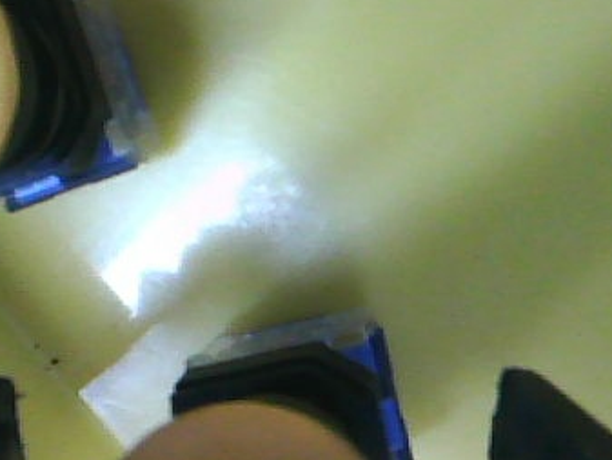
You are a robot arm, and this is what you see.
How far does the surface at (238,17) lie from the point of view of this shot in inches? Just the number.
6.9

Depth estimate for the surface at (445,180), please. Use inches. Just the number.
6.9

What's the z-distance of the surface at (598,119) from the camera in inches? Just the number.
6.8

